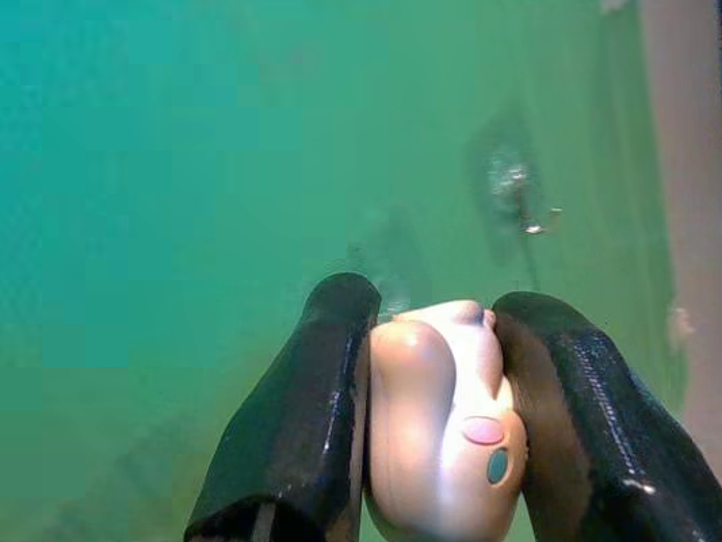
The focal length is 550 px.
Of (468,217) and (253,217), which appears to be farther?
(468,217)

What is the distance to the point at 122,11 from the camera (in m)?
0.102

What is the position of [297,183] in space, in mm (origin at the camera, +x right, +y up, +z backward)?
(-15, 21, -133)

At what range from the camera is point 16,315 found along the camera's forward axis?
9.2cm

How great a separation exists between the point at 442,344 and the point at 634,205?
0.332 m

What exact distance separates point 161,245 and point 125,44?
1.49 inches

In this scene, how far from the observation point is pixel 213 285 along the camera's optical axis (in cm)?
11.7

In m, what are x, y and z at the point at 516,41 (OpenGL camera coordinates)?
(0.062, 0.091, -0.213)

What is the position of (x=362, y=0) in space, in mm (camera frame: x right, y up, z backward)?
(0, 72, -146)

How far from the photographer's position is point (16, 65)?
0.091 metres

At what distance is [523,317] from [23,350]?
0.081 m

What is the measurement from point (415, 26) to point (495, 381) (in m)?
0.121

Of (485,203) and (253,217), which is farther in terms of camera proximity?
(485,203)

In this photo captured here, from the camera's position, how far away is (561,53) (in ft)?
0.815

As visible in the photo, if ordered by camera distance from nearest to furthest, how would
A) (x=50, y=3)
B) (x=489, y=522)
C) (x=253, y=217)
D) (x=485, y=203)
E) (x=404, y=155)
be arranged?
(x=489, y=522) < (x=50, y=3) < (x=253, y=217) < (x=404, y=155) < (x=485, y=203)

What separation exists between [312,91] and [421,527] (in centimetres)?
10.1

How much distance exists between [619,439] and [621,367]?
1.3cm

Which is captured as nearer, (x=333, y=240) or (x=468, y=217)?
(x=333, y=240)

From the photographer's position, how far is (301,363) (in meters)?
0.072

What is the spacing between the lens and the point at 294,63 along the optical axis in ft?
0.426

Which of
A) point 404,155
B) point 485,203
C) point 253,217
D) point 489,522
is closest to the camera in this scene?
point 489,522

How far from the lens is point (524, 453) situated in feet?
0.250

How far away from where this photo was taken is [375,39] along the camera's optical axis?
0.150m
